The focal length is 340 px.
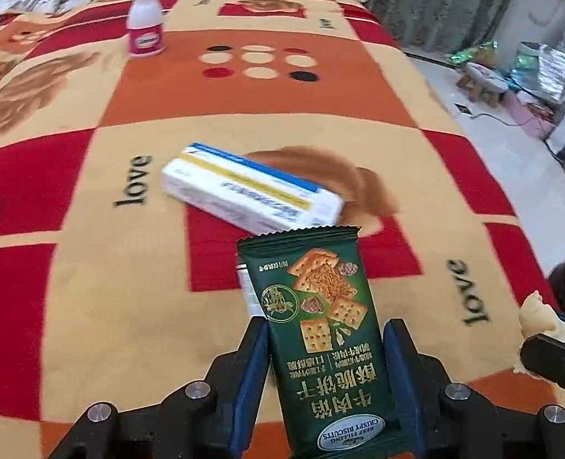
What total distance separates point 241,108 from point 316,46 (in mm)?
214

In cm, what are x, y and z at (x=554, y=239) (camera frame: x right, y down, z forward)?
(101.8, 2.4, 97.5)

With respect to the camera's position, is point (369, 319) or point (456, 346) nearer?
point (369, 319)

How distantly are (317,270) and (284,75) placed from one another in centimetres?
31.8

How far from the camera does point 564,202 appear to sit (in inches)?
44.95

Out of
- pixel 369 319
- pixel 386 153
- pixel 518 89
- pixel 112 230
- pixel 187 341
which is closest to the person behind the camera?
pixel 369 319

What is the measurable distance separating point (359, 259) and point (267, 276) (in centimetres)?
3.5

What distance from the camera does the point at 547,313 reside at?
0.381 ft

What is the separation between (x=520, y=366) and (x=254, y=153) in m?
0.244

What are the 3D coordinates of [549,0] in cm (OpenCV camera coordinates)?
(156.3, -148.3, 123.0)

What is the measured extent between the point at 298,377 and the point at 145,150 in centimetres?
23.9

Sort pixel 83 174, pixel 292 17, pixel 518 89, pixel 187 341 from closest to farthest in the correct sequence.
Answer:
pixel 187 341 → pixel 83 174 → pixel 292 17 → pixel 518 89

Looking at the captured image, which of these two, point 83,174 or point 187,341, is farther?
point 83,174

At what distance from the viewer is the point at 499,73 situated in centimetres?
157.9

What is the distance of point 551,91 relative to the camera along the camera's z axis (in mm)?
1355

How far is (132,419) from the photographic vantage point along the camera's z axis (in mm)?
71

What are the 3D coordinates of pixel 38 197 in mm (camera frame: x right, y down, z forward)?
(-207, -30, 231)

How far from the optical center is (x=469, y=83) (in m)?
1.559

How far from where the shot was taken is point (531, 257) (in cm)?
24.8

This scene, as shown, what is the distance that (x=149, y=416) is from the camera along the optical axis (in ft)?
0.240

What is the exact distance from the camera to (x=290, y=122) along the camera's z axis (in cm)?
31.4

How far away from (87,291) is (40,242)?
0.065 metres

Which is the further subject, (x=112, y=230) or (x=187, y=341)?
(x=112, y=230)
